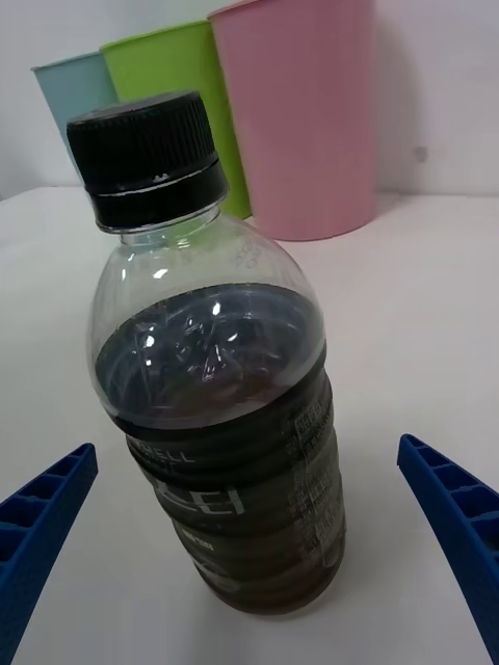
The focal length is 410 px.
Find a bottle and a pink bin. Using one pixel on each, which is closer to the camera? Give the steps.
Bottle: pixel (210, 356), depth ≈ 9.5 cm
Pink bin: pixel (301, 98), depth ≈ 37.3 cm
Depths: 9.5 < 37.3
Answer: bottle
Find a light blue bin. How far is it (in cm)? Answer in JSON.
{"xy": [70, 88], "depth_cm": 53.2}
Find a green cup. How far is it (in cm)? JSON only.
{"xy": [184, 56], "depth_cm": 43.0}
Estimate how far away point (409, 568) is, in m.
0.17
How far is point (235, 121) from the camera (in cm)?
42.8
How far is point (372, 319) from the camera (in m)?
0.32
